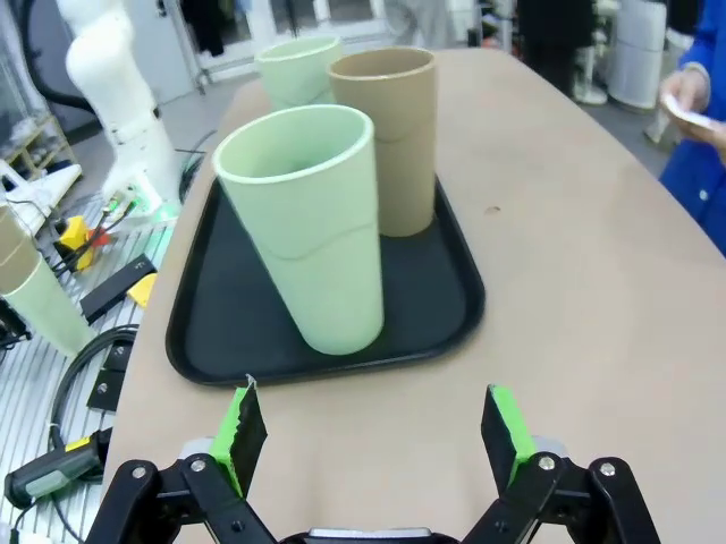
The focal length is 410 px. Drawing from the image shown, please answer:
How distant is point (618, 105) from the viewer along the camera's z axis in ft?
7.982

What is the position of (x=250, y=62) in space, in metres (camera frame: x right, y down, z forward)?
(-1.112, -2.064, 3.368)

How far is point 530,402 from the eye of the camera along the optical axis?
0.255 metres

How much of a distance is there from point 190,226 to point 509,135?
1.367 ft

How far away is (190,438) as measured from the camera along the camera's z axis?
0.267 metres

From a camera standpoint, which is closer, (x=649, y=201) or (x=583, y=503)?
(x=583, y=503)

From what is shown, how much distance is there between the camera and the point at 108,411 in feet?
1.460

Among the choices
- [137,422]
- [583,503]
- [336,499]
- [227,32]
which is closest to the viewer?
[583,503]

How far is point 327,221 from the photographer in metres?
0.202

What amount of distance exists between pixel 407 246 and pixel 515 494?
29.9 cm

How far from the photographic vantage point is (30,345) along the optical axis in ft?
1.785

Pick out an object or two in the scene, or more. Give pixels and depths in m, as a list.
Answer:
- olive cup (391, 137): 0.296 m

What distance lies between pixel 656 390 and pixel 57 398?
2.280 feet

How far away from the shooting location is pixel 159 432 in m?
0.271

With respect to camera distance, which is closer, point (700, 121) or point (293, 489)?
point (293, 489)

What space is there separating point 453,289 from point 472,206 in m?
0.119

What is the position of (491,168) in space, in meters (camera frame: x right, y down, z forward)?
(0.141, -0.132, 0.447)

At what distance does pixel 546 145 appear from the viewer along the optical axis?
0.474m
